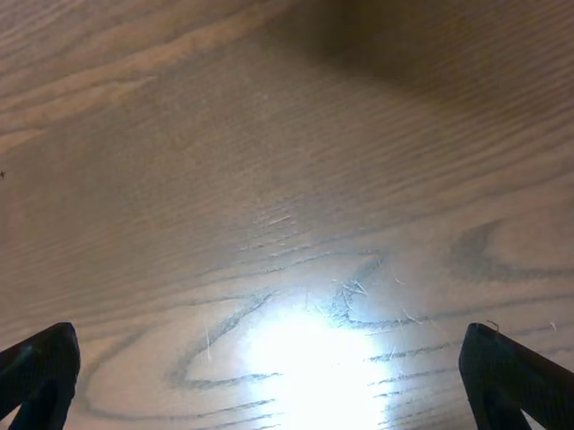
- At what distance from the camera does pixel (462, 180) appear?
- The depth is 0.262 m.
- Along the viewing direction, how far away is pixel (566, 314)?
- Somewhere near 0.260 m.
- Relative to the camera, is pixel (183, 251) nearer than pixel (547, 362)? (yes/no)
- No.
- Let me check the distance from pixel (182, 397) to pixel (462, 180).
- Straight line: 0.268 m.
